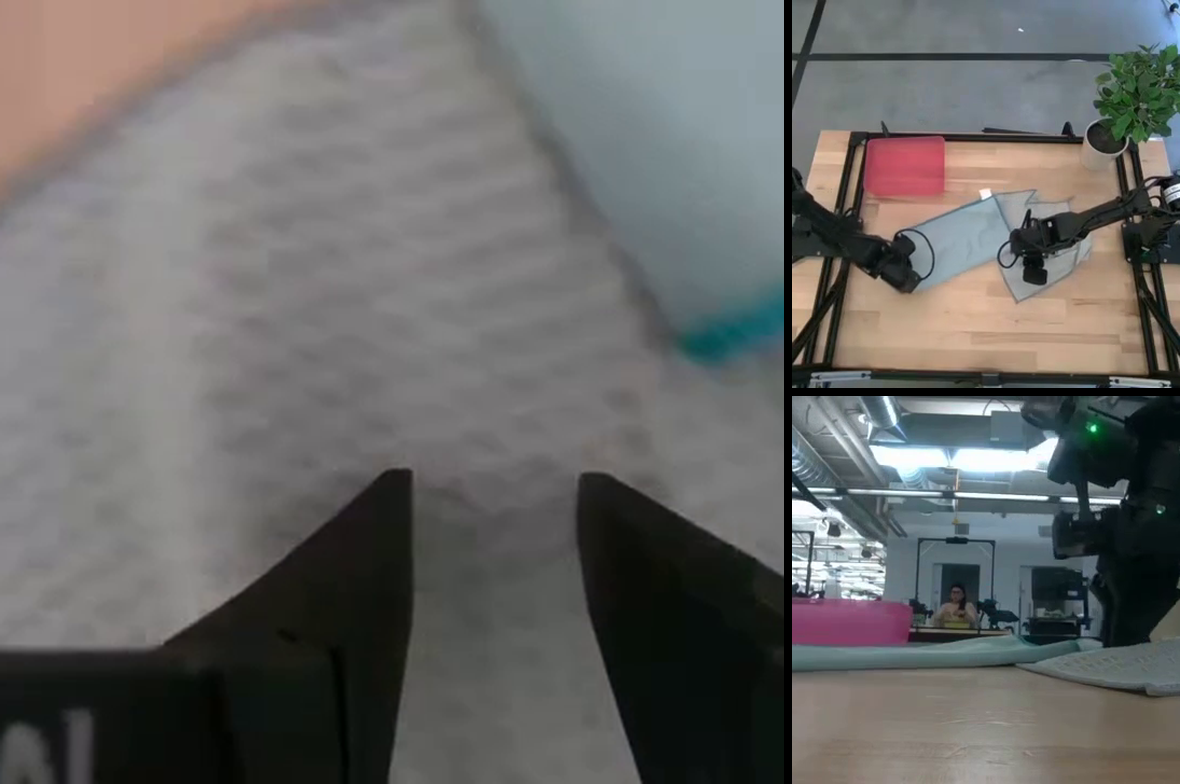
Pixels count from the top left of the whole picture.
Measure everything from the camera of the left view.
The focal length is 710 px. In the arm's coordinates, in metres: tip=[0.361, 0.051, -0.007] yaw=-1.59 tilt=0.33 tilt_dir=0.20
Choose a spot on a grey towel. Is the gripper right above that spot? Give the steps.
Grey towel: at (290, 327)
Where the gripper would land: (509, 505)
Gap right in the picture: about -0.037 m
Gap up in the picture: about 0.029 m
Picture right, in the arm's axes = (cos(yaw), sin(yaw)) = (cos(-1.59), sin(-1.59)) = (-0.019, -1.000)
Picture up, in the arm's axes = (-sin(yaw), cos(yaw)) = (1.000, -0.019)
Move = gap right * picture right + gap up * picture up = -0.037 * (-0.019, -1.000) + 0.029 * (1.000, -0.019) = (0.030, 0.036) m
Target = tip + move = (0.361, 0.051) + (0.030, 0.036) = (0.391, 0.087) m
Length of the move = sqrt(0.030^2 + 0.036^2) = 0.047 m
Lined up (within 0.02 m)? 0.047 >= 0.02, so no
